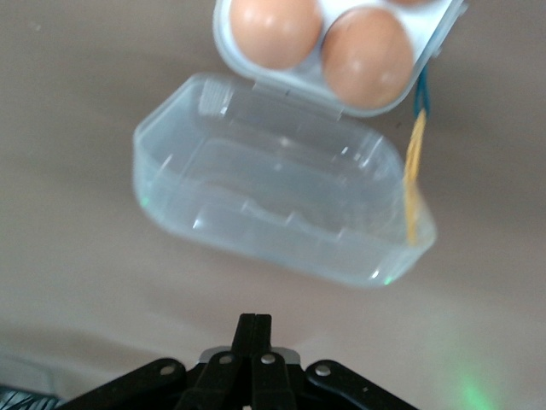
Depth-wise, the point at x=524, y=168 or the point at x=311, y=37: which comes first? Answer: The point at x=311, y=37
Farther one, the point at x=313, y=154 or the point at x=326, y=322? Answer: The point at x=326, y=322
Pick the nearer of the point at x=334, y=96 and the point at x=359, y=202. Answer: The point at x=334, y=96
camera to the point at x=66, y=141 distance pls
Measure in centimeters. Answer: Roughly 24.1 cm
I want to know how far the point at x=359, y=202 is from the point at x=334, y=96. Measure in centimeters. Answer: Roughly 10.4 cm
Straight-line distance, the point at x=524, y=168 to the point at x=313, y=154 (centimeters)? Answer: Roughly 14.7 cm
